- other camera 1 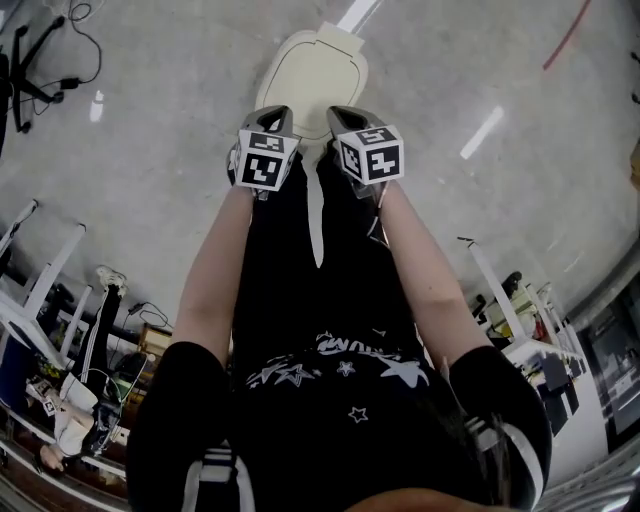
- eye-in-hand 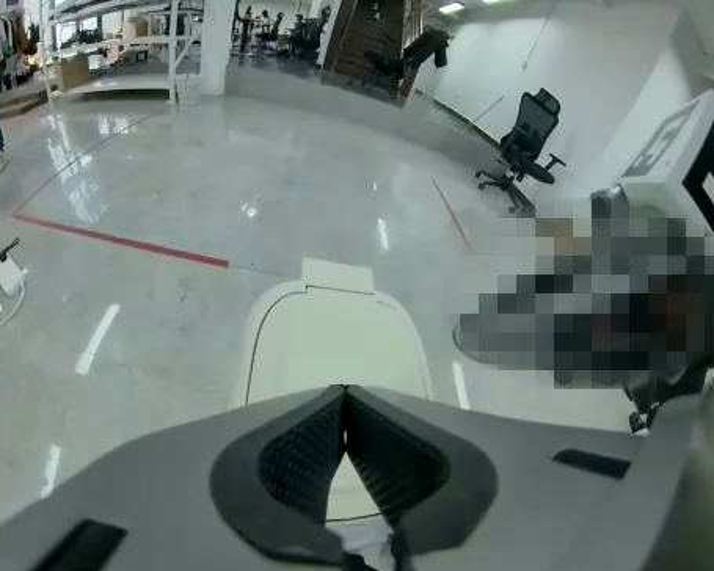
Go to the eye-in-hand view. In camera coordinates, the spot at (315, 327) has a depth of 25.5 cm.
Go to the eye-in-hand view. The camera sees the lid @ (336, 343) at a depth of 25.2 cm.
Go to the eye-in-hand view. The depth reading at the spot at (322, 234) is 95.5 cm.
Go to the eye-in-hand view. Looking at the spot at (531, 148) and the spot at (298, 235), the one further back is the spot at (531, 148).
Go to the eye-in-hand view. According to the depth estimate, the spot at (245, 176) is 104.1 cm from the camera.
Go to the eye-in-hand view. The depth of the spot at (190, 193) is 85.4 cm.
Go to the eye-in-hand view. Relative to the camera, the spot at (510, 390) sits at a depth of 79.8 cm.
